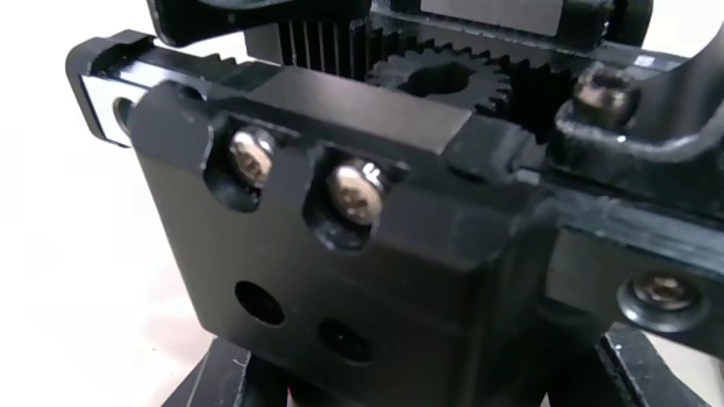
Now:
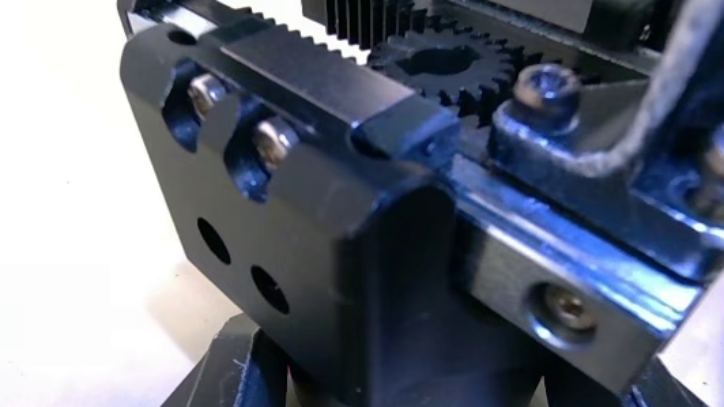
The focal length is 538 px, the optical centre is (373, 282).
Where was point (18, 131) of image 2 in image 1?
out of view
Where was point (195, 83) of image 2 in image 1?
[238, 138]
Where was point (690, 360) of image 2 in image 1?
hidden
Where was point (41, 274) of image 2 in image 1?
out of view
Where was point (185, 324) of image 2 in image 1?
hidden
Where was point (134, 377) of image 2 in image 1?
out of view
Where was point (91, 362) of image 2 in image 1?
out of view
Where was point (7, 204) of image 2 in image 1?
out of view
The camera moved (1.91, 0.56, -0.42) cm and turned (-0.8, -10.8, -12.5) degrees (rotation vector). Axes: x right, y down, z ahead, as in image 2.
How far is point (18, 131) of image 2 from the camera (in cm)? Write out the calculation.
Same point in image 1: out of view, so can't triangulate
Depth by eye ~ 14.9 cm
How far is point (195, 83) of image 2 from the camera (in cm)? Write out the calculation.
Same point in image 1: (238, 138)
Lens distortion: small
Without the rotation = (238, 138) rotated by (0.8, 10.8, 12.5) degrees = (375, 119)
Parallax in x = 375 - 195 = 180 px
Pixels from centre = 375 - 373 = 2 px
Depth = (focal length * move right - pixels from centre * move ahead) / parallax = (538 * 1.91 - 2 * (-0.42)) / 180 = (1027.58 - (-0.84)) / 180 = 1028.42 / 180 = 5.7 cm
